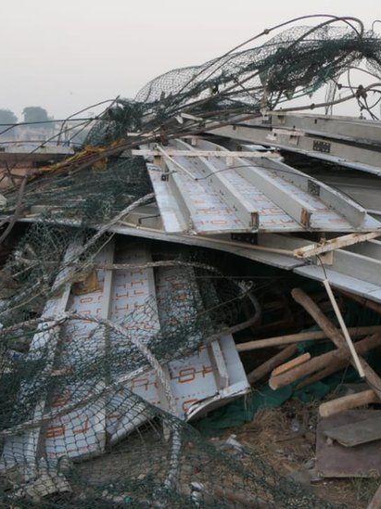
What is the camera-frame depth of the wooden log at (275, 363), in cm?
455.9
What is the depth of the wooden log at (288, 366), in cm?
396.3
